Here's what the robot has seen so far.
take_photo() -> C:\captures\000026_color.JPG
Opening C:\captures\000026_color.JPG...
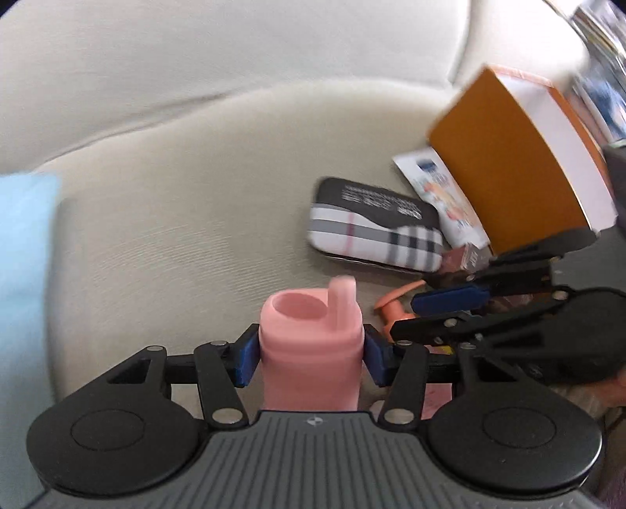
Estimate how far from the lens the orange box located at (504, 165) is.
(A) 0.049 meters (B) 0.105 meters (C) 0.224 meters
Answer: C
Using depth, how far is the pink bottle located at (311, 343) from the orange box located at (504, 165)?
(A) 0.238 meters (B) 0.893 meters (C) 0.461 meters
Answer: A
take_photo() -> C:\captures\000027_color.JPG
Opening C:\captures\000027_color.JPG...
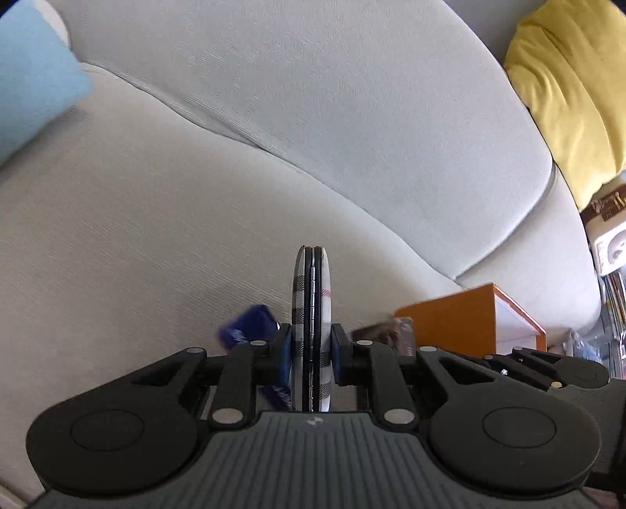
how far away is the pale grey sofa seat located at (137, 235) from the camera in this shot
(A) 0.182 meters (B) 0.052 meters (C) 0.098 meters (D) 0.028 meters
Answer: A
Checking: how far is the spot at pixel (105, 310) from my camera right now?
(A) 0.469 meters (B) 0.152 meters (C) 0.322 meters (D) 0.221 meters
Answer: B
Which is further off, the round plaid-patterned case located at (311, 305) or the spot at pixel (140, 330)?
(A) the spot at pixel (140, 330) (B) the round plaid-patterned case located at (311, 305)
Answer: A
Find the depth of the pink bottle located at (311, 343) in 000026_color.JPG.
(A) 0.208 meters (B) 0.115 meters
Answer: B
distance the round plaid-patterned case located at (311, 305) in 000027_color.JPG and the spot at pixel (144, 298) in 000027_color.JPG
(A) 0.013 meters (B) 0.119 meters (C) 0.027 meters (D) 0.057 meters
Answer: B
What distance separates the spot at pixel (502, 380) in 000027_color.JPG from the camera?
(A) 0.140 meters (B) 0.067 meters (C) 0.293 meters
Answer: B
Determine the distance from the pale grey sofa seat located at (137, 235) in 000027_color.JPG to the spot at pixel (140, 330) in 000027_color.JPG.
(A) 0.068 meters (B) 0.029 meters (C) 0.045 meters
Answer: A
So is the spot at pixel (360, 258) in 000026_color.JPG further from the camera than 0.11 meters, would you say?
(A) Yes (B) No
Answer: A
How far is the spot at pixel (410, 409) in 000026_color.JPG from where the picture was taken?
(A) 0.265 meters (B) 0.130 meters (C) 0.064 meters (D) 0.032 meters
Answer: C
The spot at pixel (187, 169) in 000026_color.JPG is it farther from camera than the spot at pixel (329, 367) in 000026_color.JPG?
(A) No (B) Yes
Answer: B
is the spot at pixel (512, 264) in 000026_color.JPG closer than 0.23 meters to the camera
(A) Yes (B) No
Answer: A
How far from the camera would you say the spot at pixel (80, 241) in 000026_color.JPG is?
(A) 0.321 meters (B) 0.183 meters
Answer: B
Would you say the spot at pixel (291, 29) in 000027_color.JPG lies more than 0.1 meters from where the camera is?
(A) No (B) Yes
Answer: B
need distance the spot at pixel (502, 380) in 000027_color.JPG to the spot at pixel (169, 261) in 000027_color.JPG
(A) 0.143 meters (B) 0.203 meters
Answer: B
